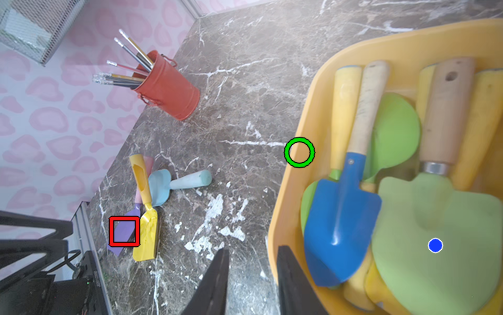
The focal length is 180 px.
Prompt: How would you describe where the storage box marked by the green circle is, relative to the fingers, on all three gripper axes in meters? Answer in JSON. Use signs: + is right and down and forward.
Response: {"right_m": 0.052, "down_m": -0.010, "forward_m": 0.106}

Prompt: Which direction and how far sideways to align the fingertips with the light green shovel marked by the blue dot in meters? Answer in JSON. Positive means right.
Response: {"right_m": 0.143}

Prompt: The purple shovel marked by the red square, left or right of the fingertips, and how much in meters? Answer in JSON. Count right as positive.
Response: {"right_m": -0.273}

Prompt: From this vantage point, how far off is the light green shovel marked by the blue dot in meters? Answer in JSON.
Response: {"estimate_m": 0.136}

